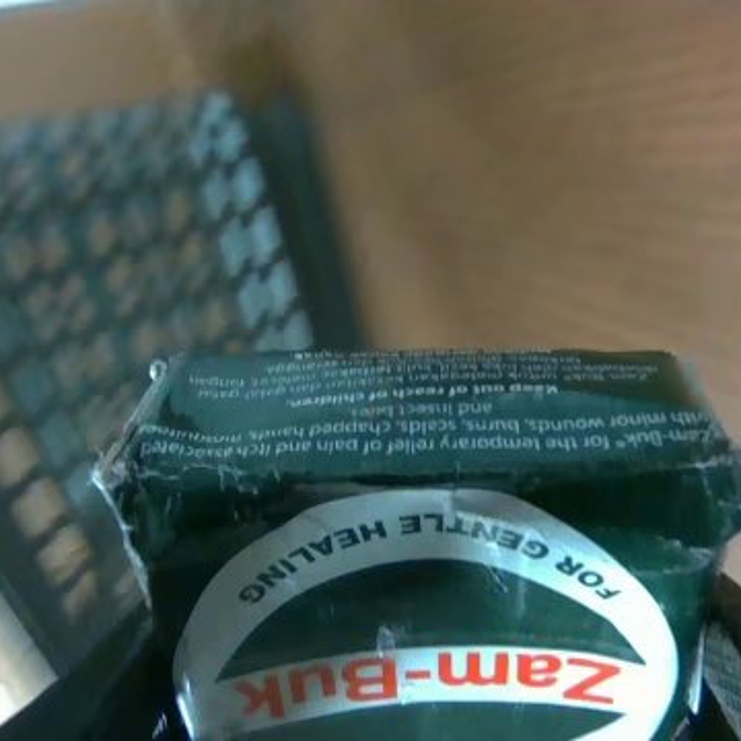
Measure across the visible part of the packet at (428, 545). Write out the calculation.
Real span ≈ 5.3 cm
Edge pixels: (128, 545), (723, 545)
Apparent span = 723 − 128 = 595 px
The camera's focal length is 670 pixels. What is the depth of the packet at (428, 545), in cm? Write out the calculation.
Distance from the camera = focal length × real span / apparent span = 670 × 5.3 / 595 = 6.0 cm
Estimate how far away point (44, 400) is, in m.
0.38
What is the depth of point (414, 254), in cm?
35.2
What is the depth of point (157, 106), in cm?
39.3
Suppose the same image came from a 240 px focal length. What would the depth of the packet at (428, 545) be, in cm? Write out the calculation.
Distance from the camera = focal length × real span / apparent span = 240 × 5.3 / 595 = 2.1 cm
